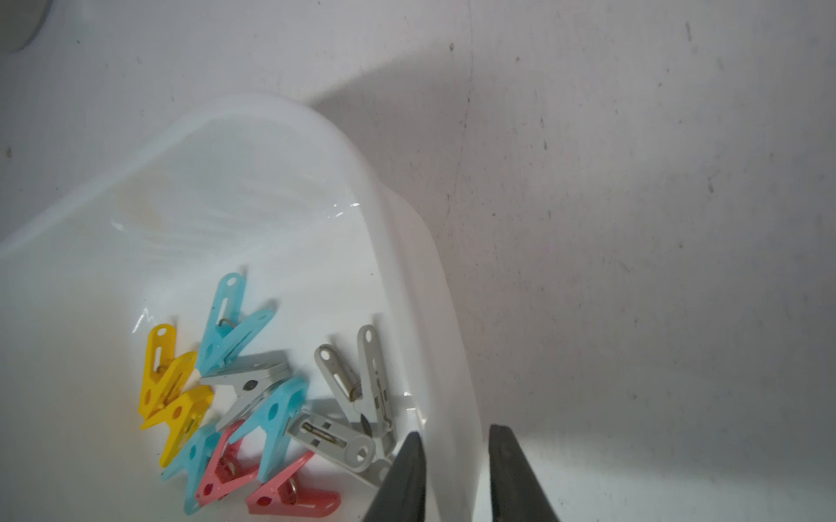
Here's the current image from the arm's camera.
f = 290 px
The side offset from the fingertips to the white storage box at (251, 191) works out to 9 cm left.
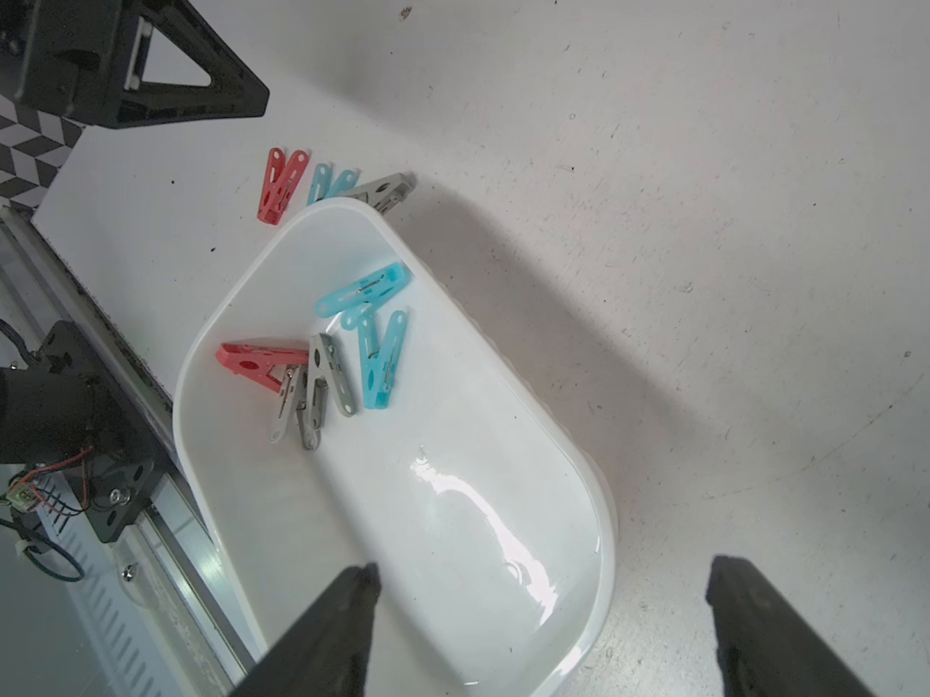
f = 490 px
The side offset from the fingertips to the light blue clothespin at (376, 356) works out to 8 cm left.
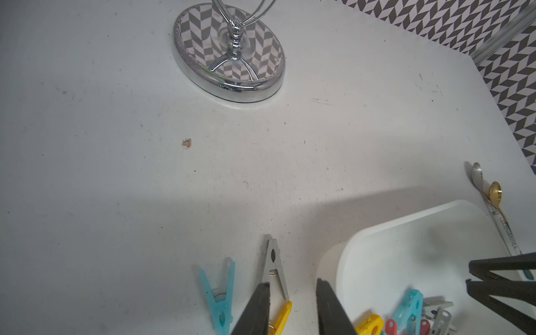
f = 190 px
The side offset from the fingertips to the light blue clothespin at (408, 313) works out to 15 cm right.
